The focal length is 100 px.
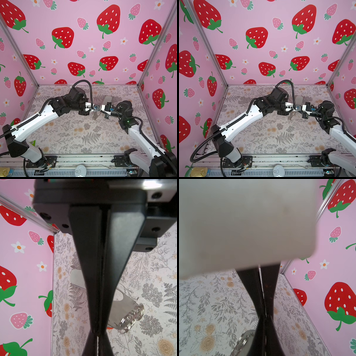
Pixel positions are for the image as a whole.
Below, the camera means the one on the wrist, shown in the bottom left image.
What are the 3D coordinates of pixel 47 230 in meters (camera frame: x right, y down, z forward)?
(-0.285, -0.243, 0.755)

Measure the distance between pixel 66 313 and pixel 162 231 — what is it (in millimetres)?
530

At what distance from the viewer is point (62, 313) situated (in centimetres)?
53.3

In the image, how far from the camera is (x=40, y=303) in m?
0.585

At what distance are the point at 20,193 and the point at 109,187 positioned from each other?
67.3cm

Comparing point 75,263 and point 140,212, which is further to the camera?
point 75,263

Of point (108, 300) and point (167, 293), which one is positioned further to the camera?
point (167, 293)

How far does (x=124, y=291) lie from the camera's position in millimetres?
355

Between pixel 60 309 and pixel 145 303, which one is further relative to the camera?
pixel 60 309

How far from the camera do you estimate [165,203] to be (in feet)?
0.211

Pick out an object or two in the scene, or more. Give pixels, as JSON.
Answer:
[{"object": "keyring", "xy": [123, 309]}]

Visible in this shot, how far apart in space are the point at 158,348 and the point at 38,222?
84.0 centimetres

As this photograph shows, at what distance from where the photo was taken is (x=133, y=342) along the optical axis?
0.302 meters

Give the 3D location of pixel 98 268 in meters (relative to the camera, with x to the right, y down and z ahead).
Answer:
(0.007, 0.001, 0.063)

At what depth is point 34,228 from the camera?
67.7 centimetres

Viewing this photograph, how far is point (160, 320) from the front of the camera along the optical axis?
271mm

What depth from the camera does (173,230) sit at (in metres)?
0.299

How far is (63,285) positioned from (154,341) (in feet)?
1.533
